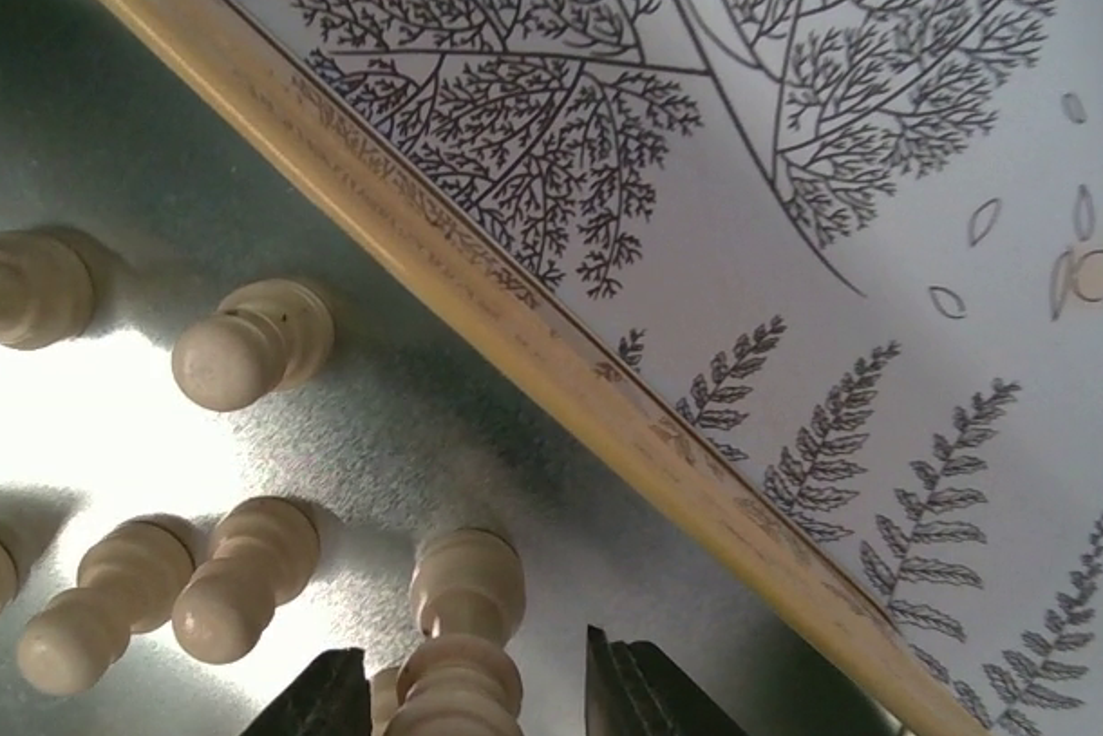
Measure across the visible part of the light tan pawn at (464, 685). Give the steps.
Actual span ~ 1.4 cm
Edges: (398, 685), (521, 685)
Span in the image = 521 - 398 = 123 px
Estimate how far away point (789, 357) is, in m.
0.117
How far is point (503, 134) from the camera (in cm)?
11.0
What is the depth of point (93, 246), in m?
0.110
